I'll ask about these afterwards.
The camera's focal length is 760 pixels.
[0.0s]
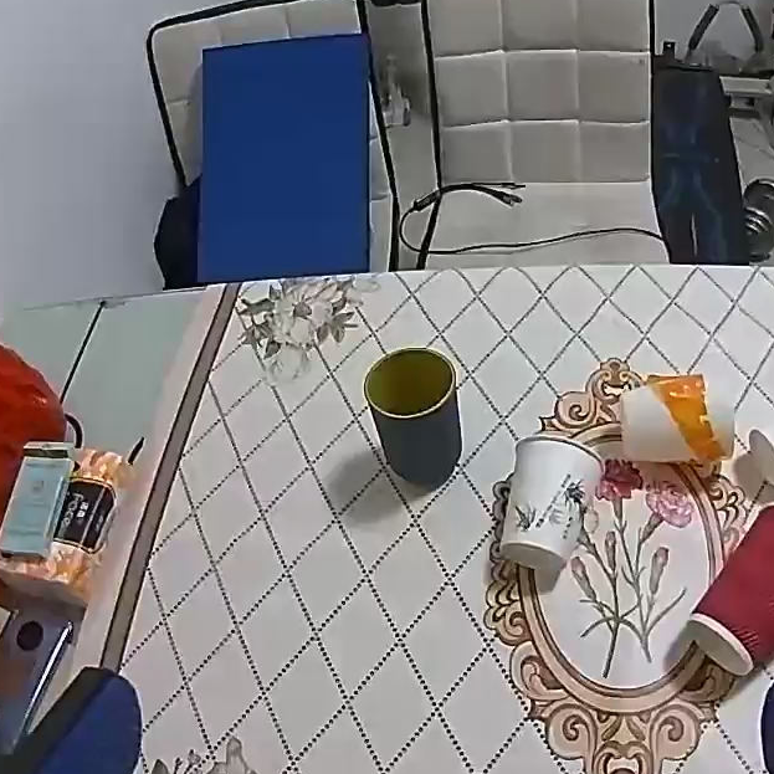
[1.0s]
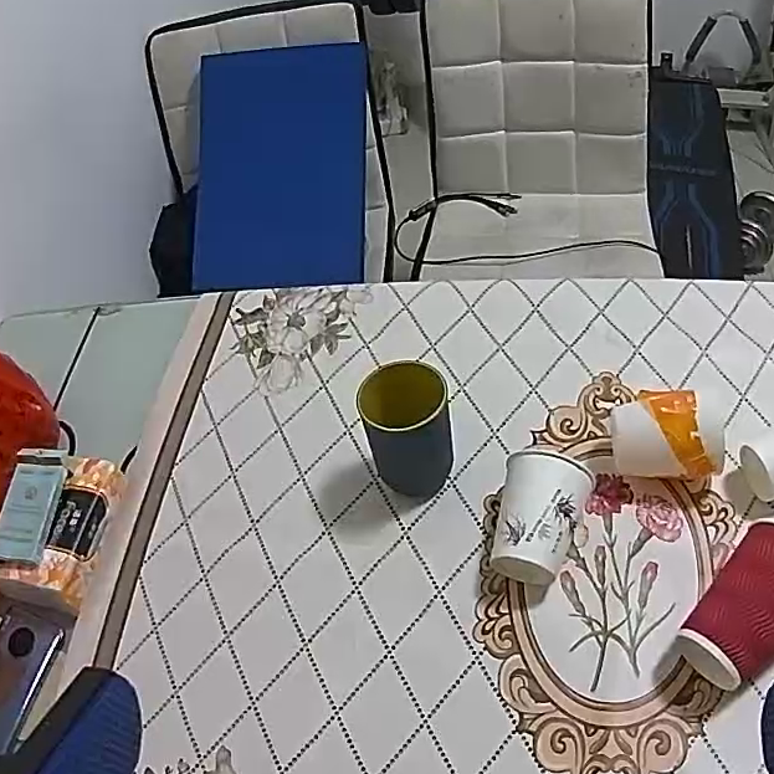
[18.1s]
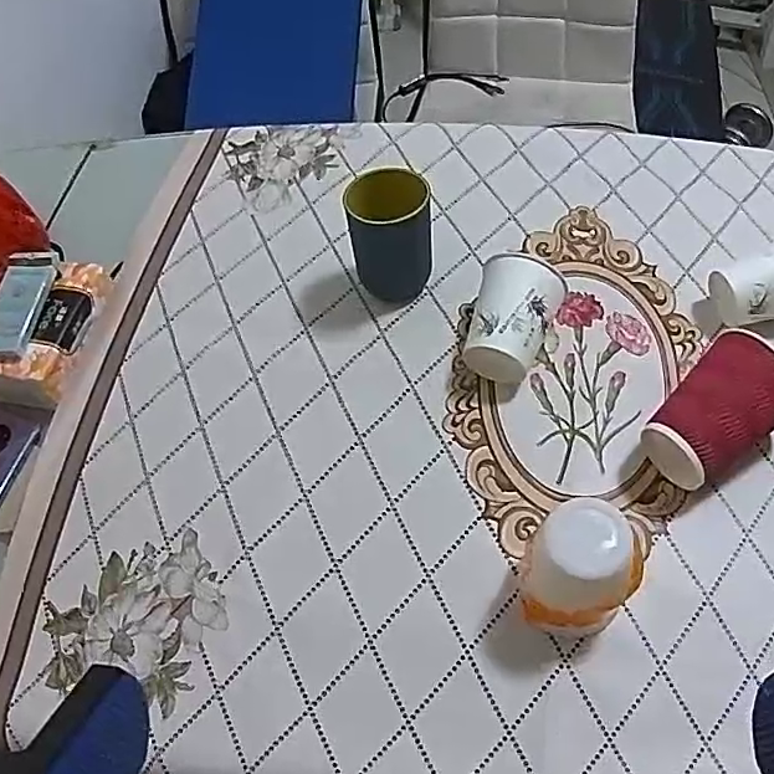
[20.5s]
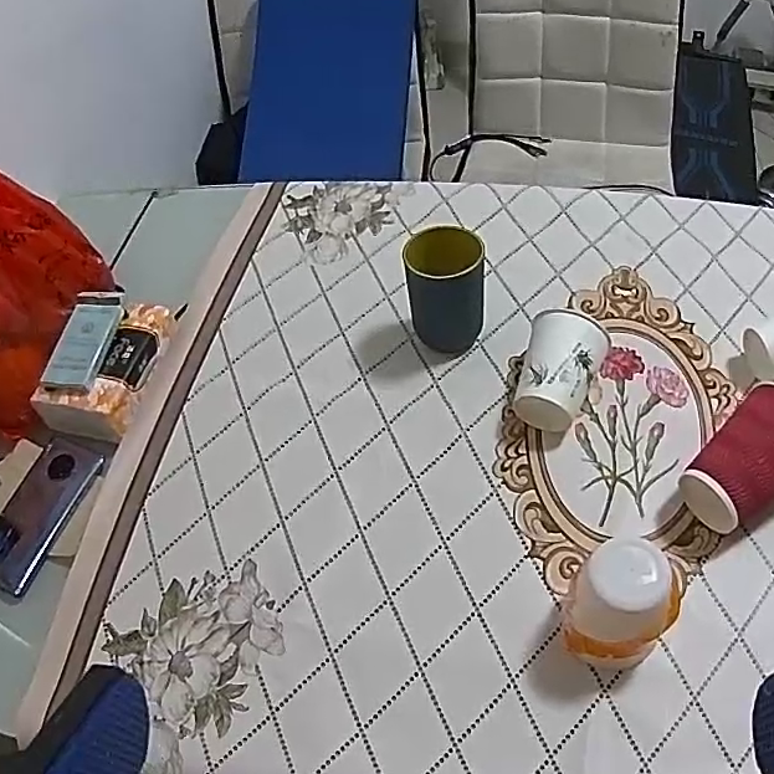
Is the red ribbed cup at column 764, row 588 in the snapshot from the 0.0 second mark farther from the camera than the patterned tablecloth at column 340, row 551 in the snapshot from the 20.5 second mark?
No.
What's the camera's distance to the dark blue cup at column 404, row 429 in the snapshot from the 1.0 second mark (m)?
0.578 m.
